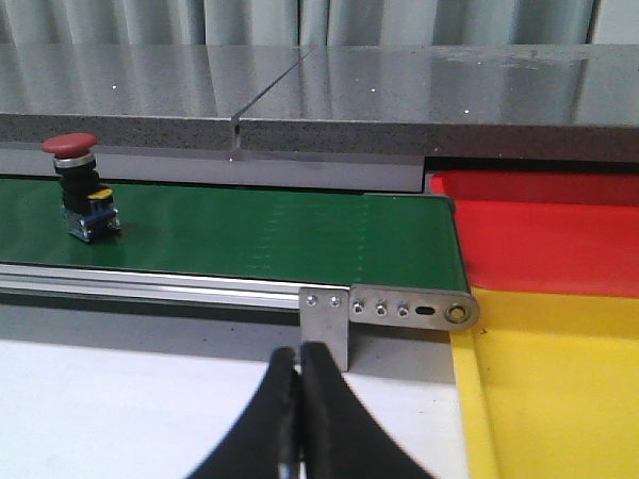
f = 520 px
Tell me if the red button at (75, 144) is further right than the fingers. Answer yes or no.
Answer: No.
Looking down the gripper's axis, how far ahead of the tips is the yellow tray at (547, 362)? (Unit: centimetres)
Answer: 21.8cm.
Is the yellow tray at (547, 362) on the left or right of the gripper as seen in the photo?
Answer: Right.
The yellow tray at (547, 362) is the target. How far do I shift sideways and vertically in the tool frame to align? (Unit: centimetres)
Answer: 17.1cm to the right; 13.5cm down.
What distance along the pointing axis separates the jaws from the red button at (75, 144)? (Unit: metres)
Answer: 0.275m.
